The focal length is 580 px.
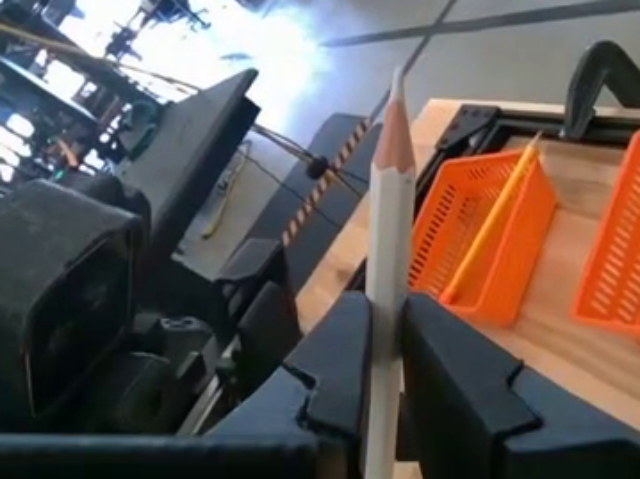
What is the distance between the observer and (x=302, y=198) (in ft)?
9.370

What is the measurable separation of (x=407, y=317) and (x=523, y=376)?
29mm

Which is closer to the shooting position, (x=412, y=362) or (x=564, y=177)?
(x=412, y=362)

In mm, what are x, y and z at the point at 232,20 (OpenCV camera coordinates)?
(-736, -1855, 4829)

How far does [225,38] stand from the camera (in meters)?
4.837

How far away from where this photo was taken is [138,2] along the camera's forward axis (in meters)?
4.476

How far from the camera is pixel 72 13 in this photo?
432.6cm

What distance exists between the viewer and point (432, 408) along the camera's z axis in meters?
0.087

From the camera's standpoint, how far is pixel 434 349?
0.276ft

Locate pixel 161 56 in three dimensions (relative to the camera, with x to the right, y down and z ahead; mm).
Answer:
(-1285, -1492, 4663)

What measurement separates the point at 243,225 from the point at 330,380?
318.4 cm

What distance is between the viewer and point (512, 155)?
49.0cm

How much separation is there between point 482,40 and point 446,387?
2587 millimetres

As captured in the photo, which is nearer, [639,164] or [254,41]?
[639,164]

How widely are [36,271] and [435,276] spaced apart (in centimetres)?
44.0

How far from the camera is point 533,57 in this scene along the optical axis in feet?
6.804

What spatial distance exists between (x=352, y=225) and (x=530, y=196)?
29.8cm

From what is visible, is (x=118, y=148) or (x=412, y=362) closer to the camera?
(x=412, y=362)

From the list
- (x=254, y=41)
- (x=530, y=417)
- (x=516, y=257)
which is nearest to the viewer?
(x=530, y=417)

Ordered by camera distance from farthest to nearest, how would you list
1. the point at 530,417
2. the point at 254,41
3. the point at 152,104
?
the point at 254,41 > the point at 152,104 > the point at 530,417

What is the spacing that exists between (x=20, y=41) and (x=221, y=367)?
1268 millimetres

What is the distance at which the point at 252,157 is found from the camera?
3.679 metres

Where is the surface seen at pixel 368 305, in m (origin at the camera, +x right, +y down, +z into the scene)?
(0.008, 0.011, 0.098)
